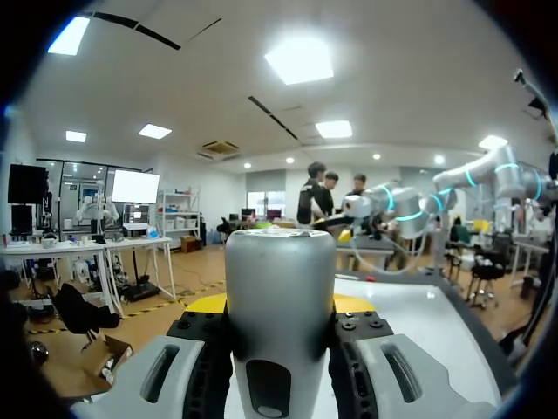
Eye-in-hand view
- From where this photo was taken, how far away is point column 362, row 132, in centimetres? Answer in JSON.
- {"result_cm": 310.0}
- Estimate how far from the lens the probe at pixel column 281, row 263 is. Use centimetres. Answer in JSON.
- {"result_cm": 6.7}
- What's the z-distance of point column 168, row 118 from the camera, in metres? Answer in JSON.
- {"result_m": 2.410}
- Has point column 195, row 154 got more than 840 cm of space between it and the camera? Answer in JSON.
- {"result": false}
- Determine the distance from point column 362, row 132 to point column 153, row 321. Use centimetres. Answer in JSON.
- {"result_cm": 425.4}
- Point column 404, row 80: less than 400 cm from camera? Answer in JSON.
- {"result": true}
